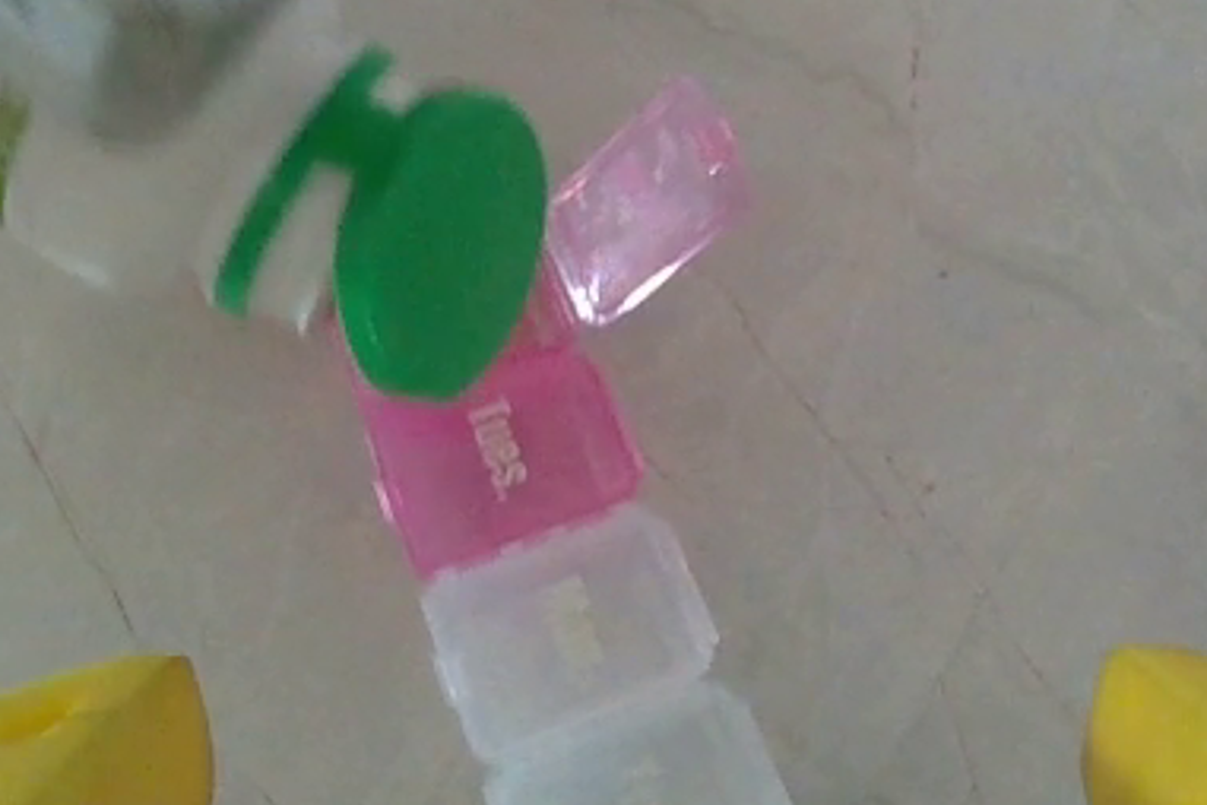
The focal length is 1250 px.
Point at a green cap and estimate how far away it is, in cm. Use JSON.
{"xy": [441, 220], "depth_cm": 14.9}
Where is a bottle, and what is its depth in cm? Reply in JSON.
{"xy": [324, 172], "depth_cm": 14.2}
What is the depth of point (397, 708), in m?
0.200
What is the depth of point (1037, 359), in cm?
24.1
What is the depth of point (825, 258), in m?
0.249
